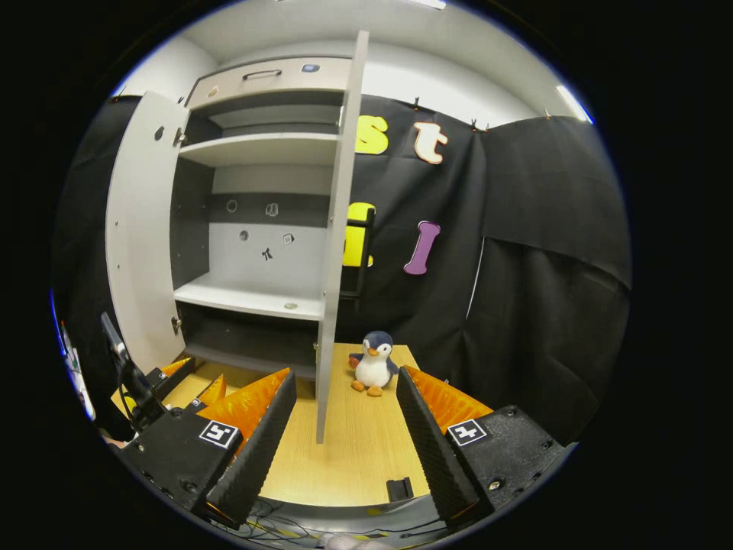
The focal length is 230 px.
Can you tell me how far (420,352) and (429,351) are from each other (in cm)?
6.0

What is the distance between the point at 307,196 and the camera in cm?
73.8

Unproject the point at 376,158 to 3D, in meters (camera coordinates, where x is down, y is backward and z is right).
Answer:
(-0.629, -0.958, 0.063)

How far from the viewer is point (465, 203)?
43.04 inches

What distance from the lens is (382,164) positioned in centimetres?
97.0

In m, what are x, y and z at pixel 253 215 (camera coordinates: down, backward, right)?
(-0.251, -0.725, -0.390)

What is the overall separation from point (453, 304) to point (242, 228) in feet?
3.69

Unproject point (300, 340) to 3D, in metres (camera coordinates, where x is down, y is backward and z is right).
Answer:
(0.265, -0.780, -0.235)

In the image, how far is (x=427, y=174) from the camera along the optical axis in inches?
39.94

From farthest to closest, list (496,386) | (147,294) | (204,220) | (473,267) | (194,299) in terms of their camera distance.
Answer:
(473,267), (496,386), (204,220), (194,299), (147,294)

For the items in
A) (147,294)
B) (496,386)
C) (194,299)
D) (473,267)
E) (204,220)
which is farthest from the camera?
(473,267)

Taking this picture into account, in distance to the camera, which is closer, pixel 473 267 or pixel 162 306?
pixel 162 306

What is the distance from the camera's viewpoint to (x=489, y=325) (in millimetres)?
1065

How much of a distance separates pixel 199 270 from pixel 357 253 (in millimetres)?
673

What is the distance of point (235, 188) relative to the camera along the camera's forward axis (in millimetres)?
681

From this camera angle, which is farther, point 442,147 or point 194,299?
point 442,147

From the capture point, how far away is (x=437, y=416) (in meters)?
0.08

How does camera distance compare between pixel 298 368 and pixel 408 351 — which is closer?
pixel 298 368

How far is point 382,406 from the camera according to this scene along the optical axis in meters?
0.62

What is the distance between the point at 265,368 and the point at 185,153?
31.63 inches

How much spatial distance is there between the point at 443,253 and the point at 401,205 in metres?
0.35

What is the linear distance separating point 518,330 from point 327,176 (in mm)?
1096

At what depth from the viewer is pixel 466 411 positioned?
84 millimetres
